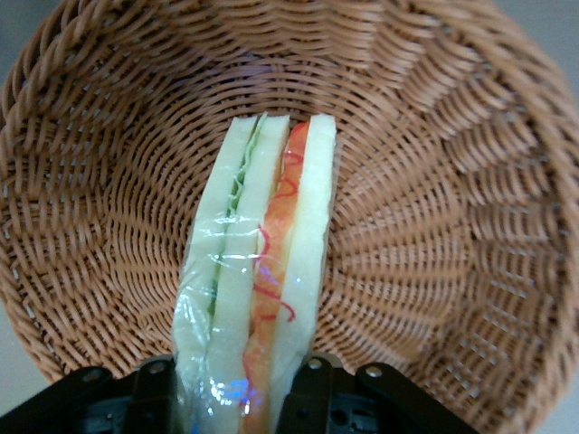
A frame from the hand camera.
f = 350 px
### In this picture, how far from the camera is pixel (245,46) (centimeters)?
16.9 cm

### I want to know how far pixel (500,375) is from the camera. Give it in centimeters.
17.1 cm

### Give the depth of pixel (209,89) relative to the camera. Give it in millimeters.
184 mm

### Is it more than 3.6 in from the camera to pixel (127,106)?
Yep

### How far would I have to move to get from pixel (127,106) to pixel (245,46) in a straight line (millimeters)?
71 mm

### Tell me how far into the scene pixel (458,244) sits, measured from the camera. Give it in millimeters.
186 mm

